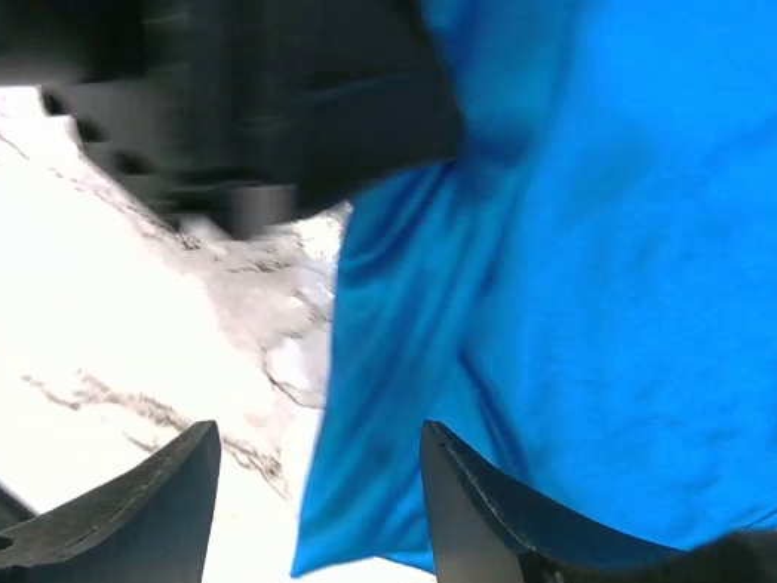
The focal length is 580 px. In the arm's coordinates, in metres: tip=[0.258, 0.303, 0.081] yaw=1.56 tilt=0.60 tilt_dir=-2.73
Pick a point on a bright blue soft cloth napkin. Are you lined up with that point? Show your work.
Bright blue soft cloth napkin: at (583, 295)
Spot straight below the gripper: (375, 356)
Offset right in the picture ≈ 0.068 m
Offset up in the picture ≈ 0.026 m
Picture right, in the arm's axes = (cos(yaw), sin(yaw)) = (cos(1.56), sin(1.56)) = (0.011, 1.000)
Picture up, in the arm's axes = (-sin(yaw), cos(yaw)) = (-1.000, 0.011)
Move = offset right × picture right + offset up × picture up = 0.068 × (0.011, 1.000) + 0.026 × (-1.000, 0.011) = (-0.025, 0.068) m
Goal = tip + move = (0.258, 0.303) + (-0.025, 0.068) = (0.233, 0.371) m
Length of the move = √((-0.025)² + 0.068²) = 0.072 m
Lined up (within 0.02 m)? 0.072 ≥ 0.02, so no
